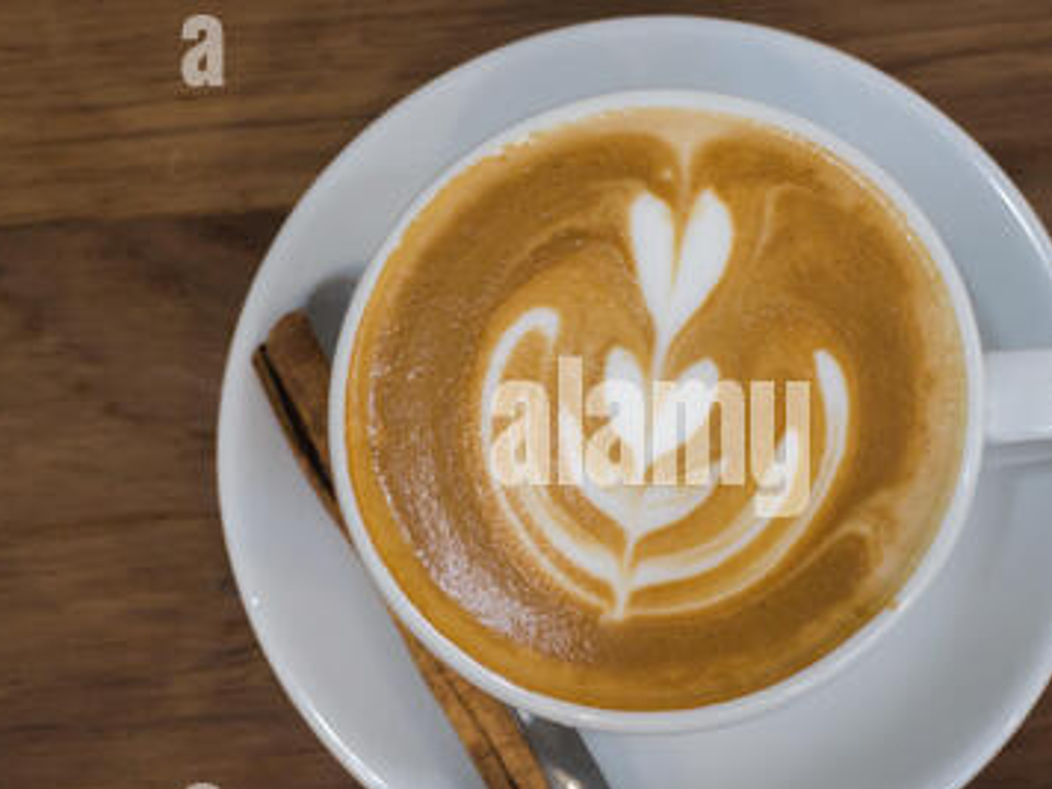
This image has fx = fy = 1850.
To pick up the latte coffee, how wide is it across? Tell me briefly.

Somewhere near 9.7 centimeters.

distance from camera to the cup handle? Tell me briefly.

About 28.8 centimeters.

